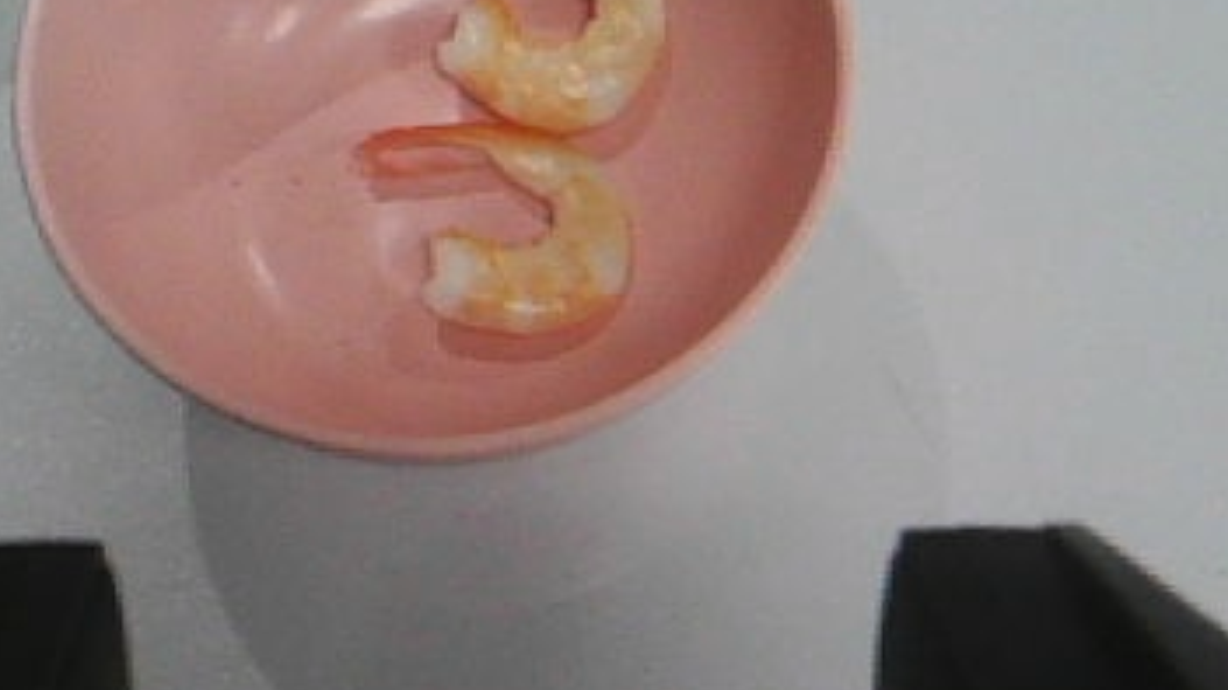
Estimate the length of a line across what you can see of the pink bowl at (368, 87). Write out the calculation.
Real span ≈ 13.1 cm
Edges: (19, 87), (844, 87)
Span in pixels = 844 - 19 = 825 px
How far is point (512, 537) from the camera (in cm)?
30.3
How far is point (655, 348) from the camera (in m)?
0.284
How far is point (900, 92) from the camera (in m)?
0.336
